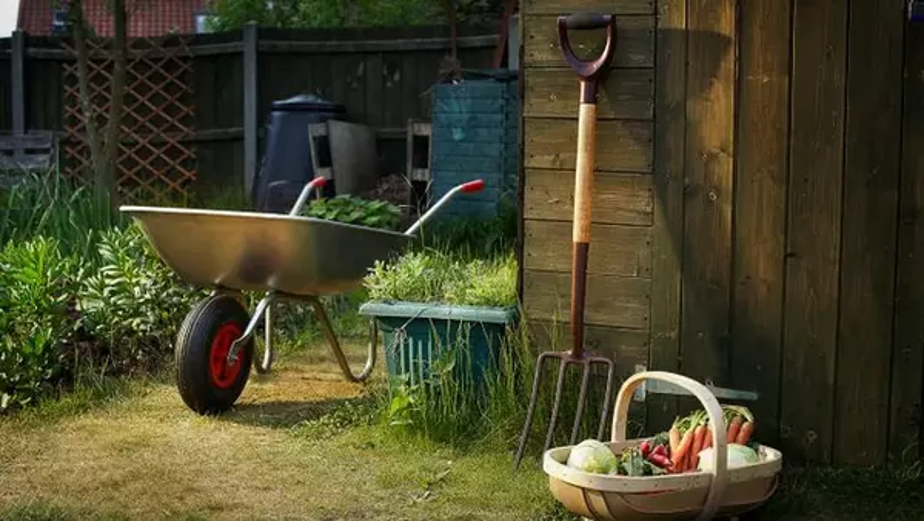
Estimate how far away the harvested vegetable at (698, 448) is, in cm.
365.2
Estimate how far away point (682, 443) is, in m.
3.661
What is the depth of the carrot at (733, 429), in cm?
380.9
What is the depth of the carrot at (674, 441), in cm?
375.8
